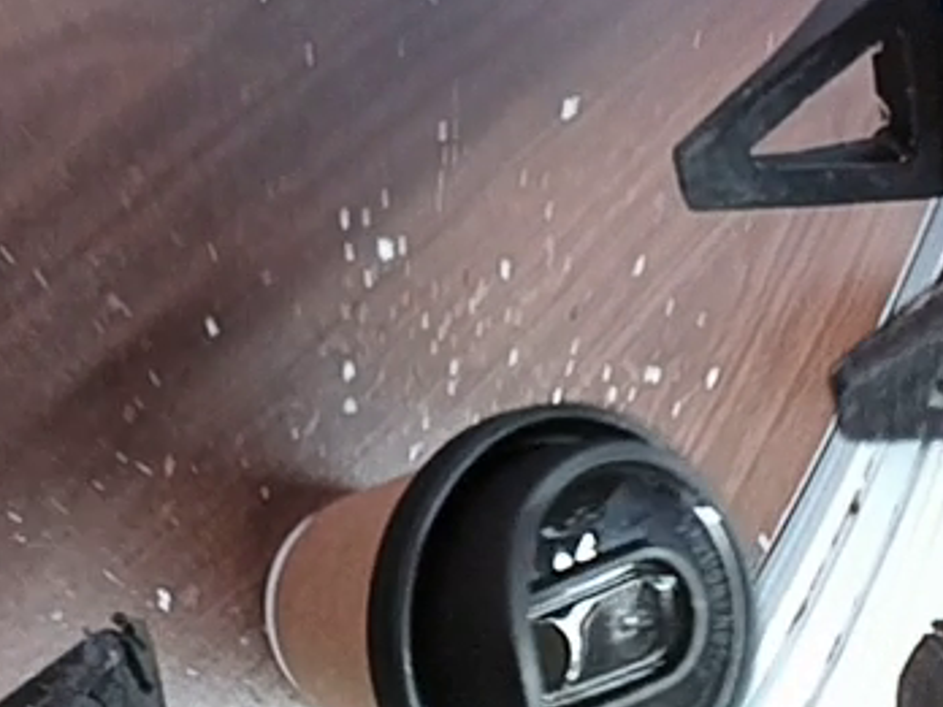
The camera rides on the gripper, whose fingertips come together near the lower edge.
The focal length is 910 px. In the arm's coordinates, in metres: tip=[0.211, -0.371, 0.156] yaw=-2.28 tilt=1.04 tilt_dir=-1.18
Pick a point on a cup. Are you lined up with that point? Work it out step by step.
Cup: pixel (524, 613)
Going straight down, the gripper lands at: (179, 639)
Offset right in the image ≈ 0.024 m
Offset up in the image ≈ 0.010 m
Image right, in the arm's axes = (cos(yaw), sin(yaw)) = (cos(-2.28), sin(-2.28)) = (-0.651, -0.759)
Image up, in the arm's axes = (-sin(yaw), cos(yaw)) = (0.759, -0.651)
Move = offset right × image right + offset up × image up = 0.024 × (-0.651, -0.759) + 0.010 × (0.759, -0.651) = (-0.008, -0.025) m
Target = tip + move = (0.211, -0.371) + (-0.008, -0.025) = (0.203, -0.396) m
Distance to move = √((-0.008)² + (-0.025)²) = 0.026 m
Lined up (within 0.02 m)? 0.026 ≥ 0.02, so no
